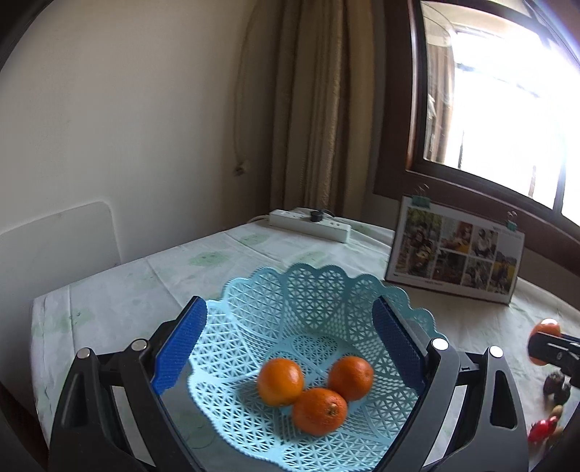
The surface at (352, 394) and the surface at (396, 290) are 5 inches apart.
As the crow flies, the surface at (120, 287) to the surface at (275, 254) is 10 inches.
The z-distance from the camera to the surface at (268, 161) is 33 inches.
The actual distance between the surface at (305, 273) and the surface at (268, 161) is close to 27 inches.
Weighing the surface at (218, 139) against the surface at (305, 273) for camera distance, the nearer is the surface at (305, 273).
Along the camera's viewing axis, the surface at (352, 394) is 5 inches out.
The camera sees the surface at (275, 254) at a depth of 15 inches.
